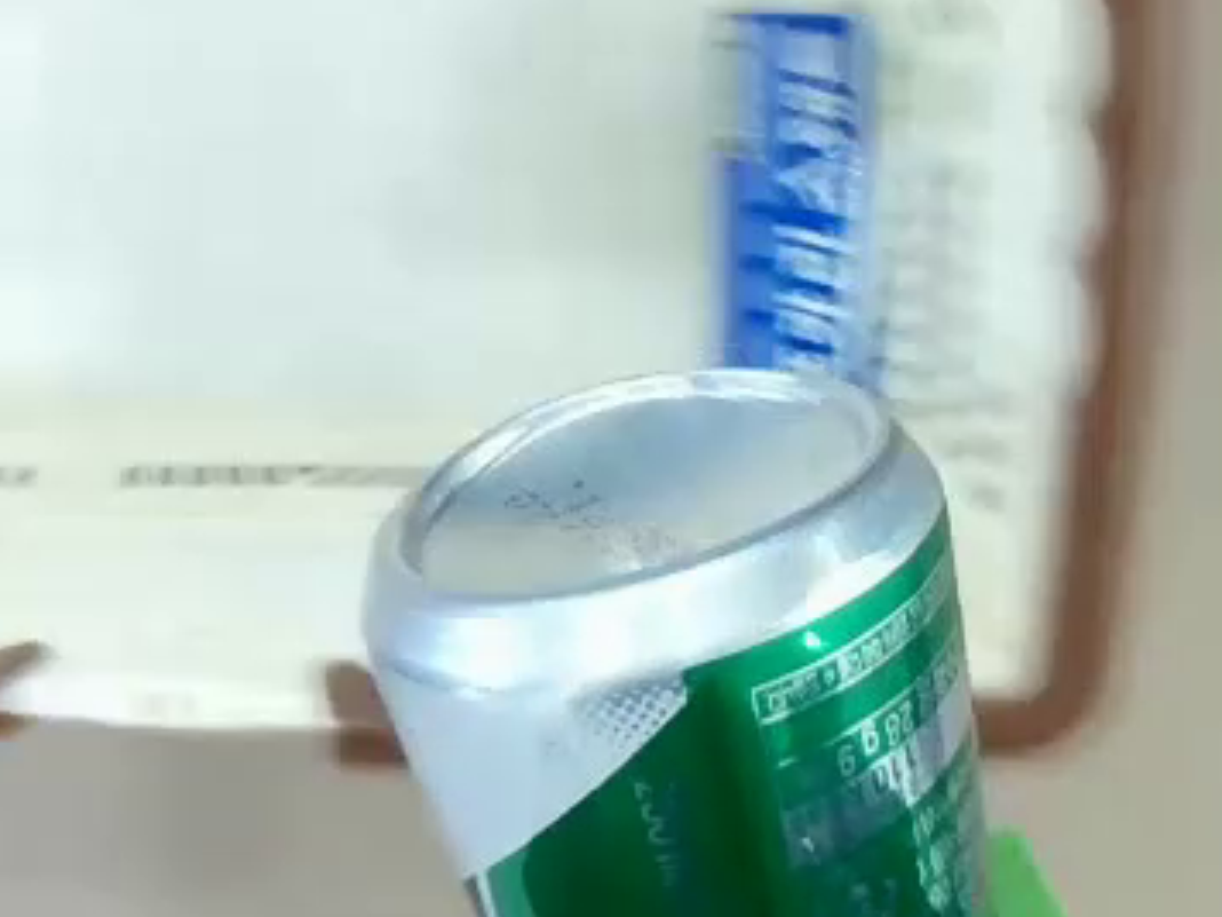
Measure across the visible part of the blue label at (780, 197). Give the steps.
Actual size: about 4.8 cm
Endpoints: (715, 197), (873, 197)
Size in the image = 873 - 715 = 158 px
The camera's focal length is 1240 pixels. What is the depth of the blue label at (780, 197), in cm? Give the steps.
Depth = focal length * actual size / size in the image = 1240 * 4.8 / 158 = 37.7 cm
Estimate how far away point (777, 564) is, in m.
0.092
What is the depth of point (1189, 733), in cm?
50.1
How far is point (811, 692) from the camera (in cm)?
9.4
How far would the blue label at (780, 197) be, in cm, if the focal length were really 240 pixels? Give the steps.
Depth = focal length * actual size / size in the image = 240 * 4.8 / 158 = 7.3 cm
